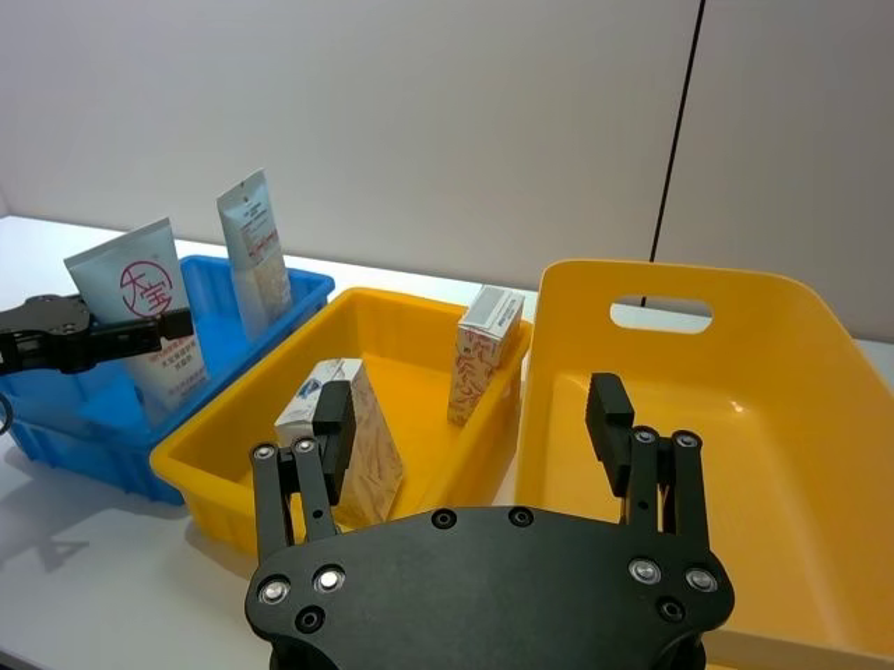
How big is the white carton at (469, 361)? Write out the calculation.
Actual size ~ 9.8 cm
Endpoints: (449, 401), (507, 290)
Size in pixels = sqrt((507 - 449)**2 + (401 - 290)**2) = 125 px
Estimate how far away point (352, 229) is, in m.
0.689
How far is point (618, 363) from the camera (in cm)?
48.5
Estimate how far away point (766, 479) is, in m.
0.399
